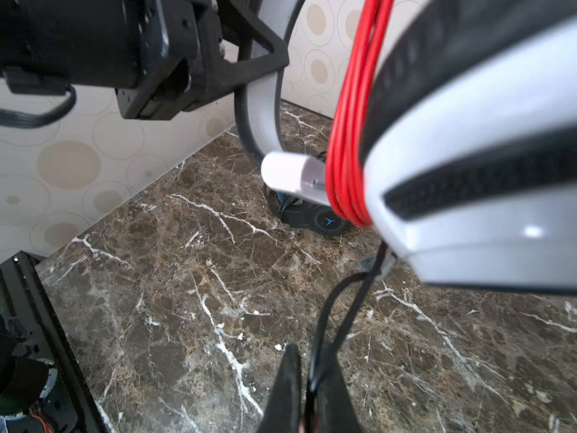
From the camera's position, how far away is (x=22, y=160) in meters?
0.536

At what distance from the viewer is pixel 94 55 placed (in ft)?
0.380

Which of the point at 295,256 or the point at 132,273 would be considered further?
the point at 132,273

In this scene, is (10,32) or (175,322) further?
(175,322)

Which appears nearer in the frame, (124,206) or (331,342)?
(331,342)

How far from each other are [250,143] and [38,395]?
1.607ft

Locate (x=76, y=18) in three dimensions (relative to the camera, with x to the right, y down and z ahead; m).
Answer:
(-0.084, -0.074, 0.108)

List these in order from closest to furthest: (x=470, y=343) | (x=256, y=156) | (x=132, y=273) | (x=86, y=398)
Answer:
1. (x=256, y=156)
2. (x=470, y=343)
3. (x=86, y=398)
4. (x=132, y=273)

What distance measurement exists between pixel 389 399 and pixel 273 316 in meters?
0.194

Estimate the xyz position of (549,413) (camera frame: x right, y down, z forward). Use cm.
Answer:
(31.6, 22.3, 28.6)

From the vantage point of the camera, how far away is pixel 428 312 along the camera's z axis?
37.5 cm

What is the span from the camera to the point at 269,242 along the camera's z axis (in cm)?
50.1

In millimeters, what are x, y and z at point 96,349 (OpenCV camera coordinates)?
(-305, 200, 443)

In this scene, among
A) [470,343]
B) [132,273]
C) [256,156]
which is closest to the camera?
[256,156]

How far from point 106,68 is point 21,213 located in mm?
645

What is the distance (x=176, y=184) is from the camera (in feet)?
2.125

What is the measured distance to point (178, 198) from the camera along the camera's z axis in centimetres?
61.7

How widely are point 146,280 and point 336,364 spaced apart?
506mm

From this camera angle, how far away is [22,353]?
1.452 feet

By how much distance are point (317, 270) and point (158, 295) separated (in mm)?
286

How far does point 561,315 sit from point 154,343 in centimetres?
61.4

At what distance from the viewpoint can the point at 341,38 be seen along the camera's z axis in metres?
0.575

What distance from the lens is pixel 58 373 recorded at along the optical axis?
0.420 metres
